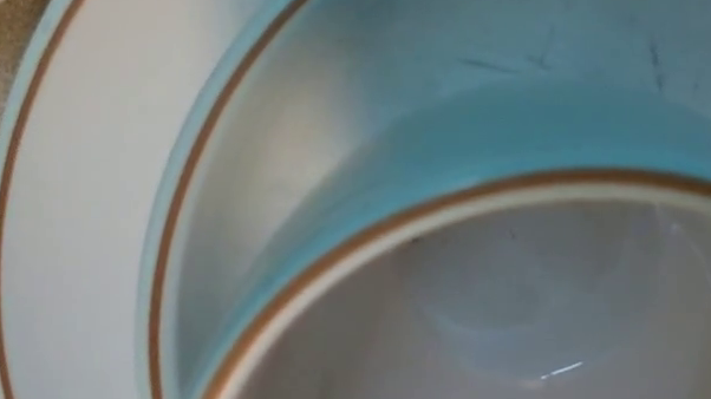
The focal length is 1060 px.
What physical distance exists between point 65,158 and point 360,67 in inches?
1.77

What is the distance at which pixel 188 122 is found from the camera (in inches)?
6.04

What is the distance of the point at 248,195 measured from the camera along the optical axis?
15.4 cm

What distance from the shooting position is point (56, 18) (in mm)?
153

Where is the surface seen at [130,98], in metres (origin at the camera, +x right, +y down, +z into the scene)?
(-0.032, -0.015, 0.156)

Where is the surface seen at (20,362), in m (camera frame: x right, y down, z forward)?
(-0.049, 0.024, 0.165)

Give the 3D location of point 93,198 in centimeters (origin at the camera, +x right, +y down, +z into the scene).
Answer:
(-3.8, 0.0, 16.0)

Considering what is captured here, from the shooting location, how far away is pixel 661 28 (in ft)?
0.498

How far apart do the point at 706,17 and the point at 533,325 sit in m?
0.052

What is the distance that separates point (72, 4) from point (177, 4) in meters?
0.015

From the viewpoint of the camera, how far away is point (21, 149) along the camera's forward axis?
0.519 feet

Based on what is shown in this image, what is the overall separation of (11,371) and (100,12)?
2.18 inches

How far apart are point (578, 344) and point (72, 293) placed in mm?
75

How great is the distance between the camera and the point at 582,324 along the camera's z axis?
0.514 ft

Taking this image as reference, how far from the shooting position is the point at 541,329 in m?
0.157

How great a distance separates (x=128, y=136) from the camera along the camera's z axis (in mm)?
158

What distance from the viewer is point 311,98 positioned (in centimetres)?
15.2

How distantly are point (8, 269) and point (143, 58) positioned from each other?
3.7cm
